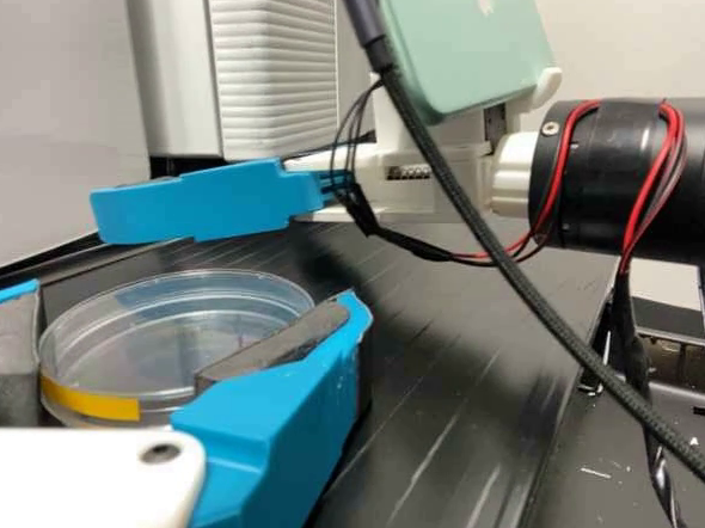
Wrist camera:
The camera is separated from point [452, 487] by fourteen centimetres.
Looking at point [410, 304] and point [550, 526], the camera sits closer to point [410, 304].
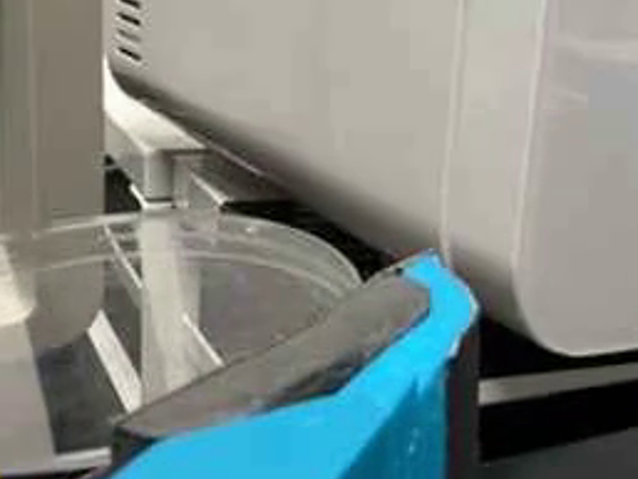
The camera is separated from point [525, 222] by twenty-nine centimetres.
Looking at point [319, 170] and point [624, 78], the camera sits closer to point [624, 78].
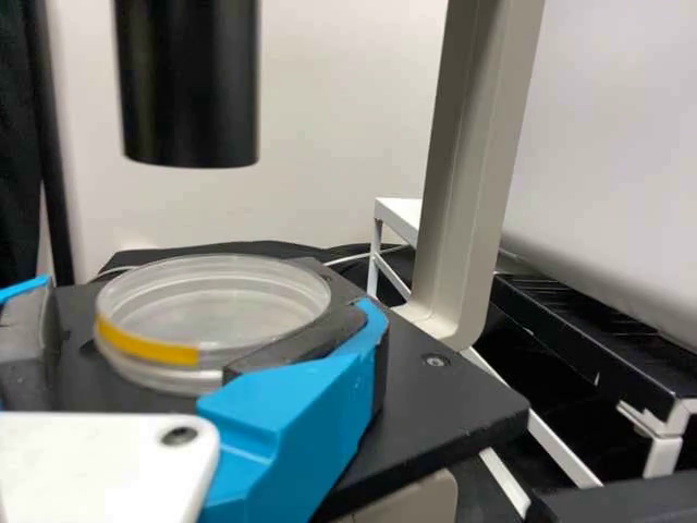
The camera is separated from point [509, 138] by twenty-three centimetres.
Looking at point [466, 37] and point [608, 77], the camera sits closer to point [466, 37].
